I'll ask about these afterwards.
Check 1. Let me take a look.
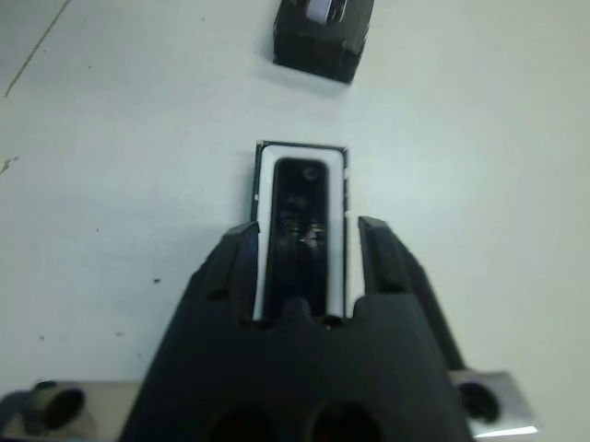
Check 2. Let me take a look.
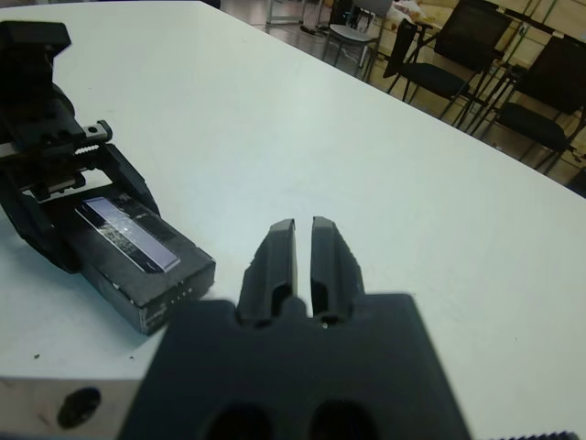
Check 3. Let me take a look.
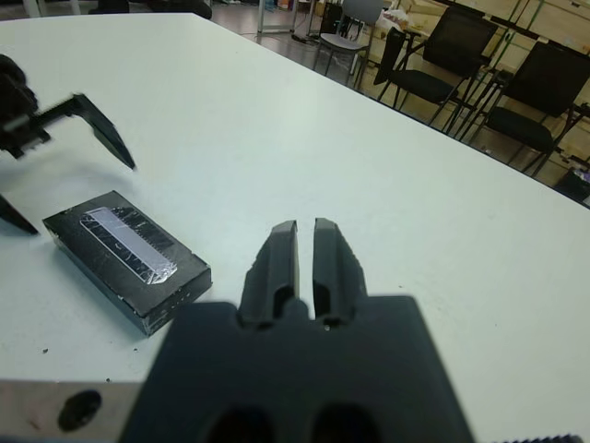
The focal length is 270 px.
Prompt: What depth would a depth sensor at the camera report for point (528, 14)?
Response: 201.8 cm

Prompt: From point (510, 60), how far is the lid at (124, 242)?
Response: 299.5 cm

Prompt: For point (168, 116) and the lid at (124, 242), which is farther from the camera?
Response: point (168, 116)

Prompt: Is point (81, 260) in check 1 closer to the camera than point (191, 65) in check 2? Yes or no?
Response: yes

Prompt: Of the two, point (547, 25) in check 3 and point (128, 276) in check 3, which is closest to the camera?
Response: point (128, 276) in check 3

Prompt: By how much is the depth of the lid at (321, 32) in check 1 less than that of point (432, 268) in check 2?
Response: 11.0 cm

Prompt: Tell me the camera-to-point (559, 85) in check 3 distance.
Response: 190.8 cm

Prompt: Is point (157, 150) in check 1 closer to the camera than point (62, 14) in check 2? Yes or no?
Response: yes

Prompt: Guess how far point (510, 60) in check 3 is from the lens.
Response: 214.5 cm

